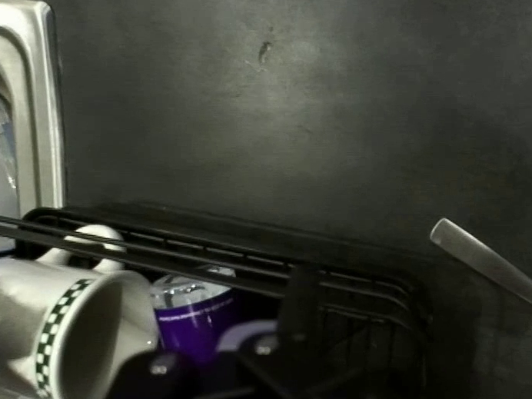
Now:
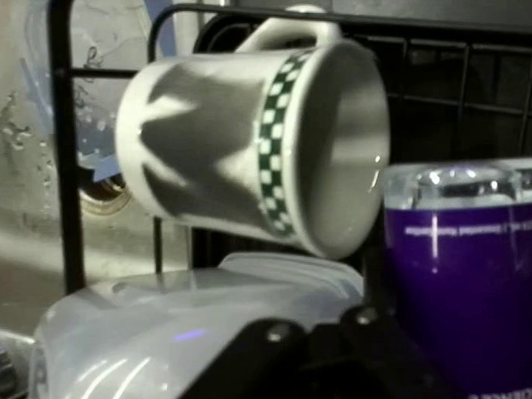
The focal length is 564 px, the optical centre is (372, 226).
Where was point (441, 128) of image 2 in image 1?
hidden
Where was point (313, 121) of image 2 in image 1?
[96, 314]
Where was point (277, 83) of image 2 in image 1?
[53, 313]
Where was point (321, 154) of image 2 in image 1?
[108, 330]
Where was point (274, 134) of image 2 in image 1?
[46, 351]
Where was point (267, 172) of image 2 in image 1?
[40, 375]
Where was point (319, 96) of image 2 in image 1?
[97, 302]
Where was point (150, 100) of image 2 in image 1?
out of view
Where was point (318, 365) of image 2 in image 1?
on the gripper
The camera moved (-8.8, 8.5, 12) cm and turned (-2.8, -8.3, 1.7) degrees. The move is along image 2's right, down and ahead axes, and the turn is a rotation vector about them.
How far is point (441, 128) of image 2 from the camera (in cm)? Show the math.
In image 1: hidden, so can't triangulate
Depth by eye ≈ 26.8 cm
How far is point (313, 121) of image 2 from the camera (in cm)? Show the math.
In image 1: (96, 314)
Lens distortion: small
Corrected for the turn = (96, 314) rotated by (2.8, 8.3, -1.7) degrees = (195, 288)
Disparity in y = 288 - 121 = 167 px
Pixels from centre = 288 - 226 = 62 px
Depth = (focal length × move down - pixels from centre × move ahead) / disparity = (564 × 8.5 - 62 × 12) / 167 = (4794 - 744) / 167 = 4050 / 167 = 24.3 cm
